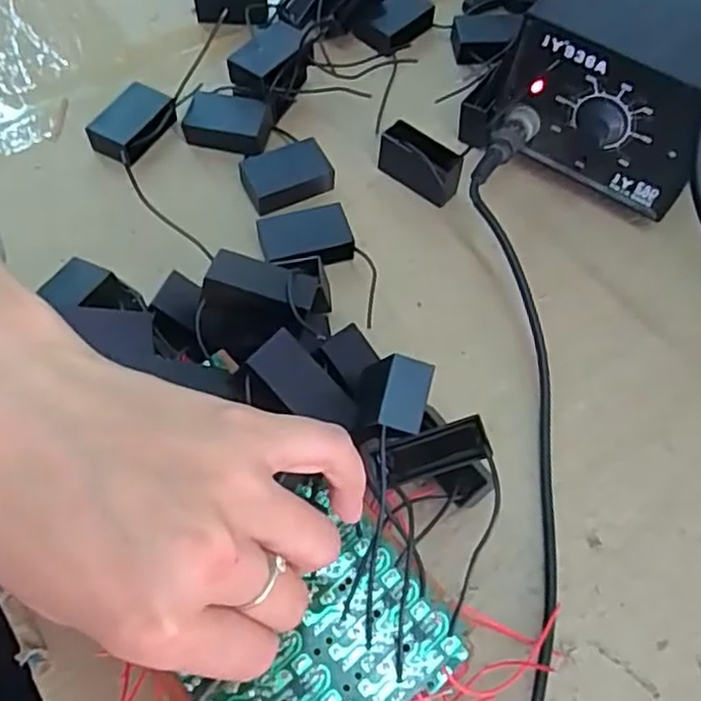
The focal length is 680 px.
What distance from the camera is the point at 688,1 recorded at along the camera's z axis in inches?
13.96

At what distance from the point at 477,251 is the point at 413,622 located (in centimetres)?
21.0

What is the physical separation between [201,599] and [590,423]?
223 mm

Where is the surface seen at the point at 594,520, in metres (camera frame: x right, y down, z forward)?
(0.112, 0.078, 0.311)

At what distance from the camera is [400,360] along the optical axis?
0.852ft

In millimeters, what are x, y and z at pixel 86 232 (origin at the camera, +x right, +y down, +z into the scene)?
(-150, -67, 387)

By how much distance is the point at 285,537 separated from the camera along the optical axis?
0.679ft

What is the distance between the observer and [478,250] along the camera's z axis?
0.38 metres

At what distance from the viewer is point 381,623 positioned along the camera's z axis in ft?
0.83

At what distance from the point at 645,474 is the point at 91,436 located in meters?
0.26

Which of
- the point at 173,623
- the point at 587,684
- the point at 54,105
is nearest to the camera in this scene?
the point at 173,623

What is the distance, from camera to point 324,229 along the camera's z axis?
36.9cm

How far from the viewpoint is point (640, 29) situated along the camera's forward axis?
13.35 inches

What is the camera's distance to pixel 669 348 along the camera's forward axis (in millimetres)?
362

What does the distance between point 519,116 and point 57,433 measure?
0.31 metres

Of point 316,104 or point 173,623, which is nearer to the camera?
point 173,623

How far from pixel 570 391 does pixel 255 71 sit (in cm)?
25.3

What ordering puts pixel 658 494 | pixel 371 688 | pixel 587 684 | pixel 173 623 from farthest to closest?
1. pixel 658 494
2. pixel 587 684
3. pixel 371 688
4. pixel 173 623

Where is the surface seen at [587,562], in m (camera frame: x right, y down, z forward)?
(0.106, 0.095, 0.302)

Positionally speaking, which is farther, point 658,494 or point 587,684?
point 658,494

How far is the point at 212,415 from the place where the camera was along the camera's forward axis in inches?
7.82

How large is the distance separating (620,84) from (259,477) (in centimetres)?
28.0
